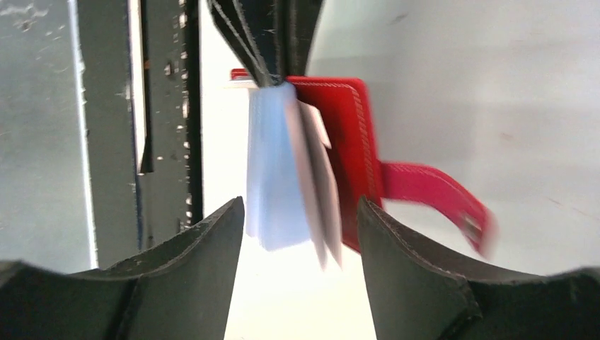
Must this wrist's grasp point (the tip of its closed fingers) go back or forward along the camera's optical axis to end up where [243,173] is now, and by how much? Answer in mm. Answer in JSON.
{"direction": "forward", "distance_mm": 127}

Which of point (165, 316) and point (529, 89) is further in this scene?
point (529, 89)

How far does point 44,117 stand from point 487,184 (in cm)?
43.1

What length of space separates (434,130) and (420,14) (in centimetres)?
8.5

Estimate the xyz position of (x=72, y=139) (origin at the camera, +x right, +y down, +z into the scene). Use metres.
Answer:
(-0.242, -0.033, 0.317)

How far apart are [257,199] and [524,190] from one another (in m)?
0.195

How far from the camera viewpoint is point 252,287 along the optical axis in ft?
0.954

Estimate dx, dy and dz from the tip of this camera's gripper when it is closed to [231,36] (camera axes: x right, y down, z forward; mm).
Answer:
(-40, -94, 27)

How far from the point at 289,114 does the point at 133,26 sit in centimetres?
23.9

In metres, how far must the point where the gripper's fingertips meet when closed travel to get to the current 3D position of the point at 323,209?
0.012

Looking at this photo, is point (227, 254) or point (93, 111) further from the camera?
point (93, 111)

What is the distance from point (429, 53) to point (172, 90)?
22.2 cm

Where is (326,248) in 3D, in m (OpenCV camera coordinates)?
(0.013, 0.042, 0.163)

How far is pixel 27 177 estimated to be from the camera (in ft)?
1.123

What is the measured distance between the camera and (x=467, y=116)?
0.222 meters

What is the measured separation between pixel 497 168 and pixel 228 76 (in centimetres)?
22.7

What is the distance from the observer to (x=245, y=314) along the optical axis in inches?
11.69

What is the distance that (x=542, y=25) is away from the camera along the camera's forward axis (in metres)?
0.202

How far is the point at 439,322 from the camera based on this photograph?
0.063 meters

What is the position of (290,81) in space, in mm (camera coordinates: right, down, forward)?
(-6, -45, 153)

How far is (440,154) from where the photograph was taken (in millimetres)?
230

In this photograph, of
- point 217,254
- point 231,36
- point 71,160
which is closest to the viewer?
point 217,254

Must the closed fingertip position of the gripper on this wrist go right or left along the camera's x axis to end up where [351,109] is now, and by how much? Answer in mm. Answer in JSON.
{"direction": "right", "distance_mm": 22}

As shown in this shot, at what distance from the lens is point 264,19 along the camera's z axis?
0.436 ft

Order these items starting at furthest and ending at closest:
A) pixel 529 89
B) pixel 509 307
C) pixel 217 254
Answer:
pixel 529 89 → pixel 217 254 → pixel 509 307

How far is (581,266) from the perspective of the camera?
0.215 m

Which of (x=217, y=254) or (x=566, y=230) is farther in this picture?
(x=566, y=230)
